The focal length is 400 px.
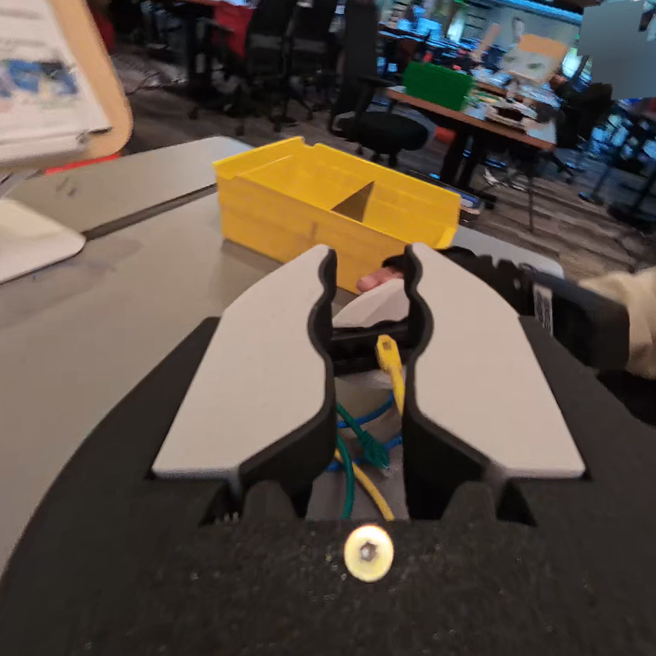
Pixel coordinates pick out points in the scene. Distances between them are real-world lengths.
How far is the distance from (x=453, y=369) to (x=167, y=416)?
0.054 meters

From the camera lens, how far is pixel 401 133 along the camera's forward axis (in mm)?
2032

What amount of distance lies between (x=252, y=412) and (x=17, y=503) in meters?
0.282

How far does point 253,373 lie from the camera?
0.083 m

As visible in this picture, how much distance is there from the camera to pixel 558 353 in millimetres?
80

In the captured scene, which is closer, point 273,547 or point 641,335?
point 273,547

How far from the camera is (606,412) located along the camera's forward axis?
0.068 metres

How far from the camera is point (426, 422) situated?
71mm

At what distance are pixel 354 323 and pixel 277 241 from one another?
0.287 metres

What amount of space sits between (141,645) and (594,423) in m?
0.070

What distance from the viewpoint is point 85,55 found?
39.4 cm

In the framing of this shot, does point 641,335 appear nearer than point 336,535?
No

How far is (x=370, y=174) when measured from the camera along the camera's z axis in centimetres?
60.2

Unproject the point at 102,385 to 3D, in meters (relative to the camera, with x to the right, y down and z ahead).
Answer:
(-0.177, 0.042, 0.351)

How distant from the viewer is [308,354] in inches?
3.37

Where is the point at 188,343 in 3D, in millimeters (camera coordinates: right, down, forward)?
(-29, 3, 91)

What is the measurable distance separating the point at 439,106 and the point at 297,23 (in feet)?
7.119

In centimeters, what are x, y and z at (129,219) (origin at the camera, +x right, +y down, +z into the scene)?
(-25.3, -14.5, 53.7)

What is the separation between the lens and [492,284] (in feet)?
0.876

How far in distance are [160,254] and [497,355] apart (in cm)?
48.0
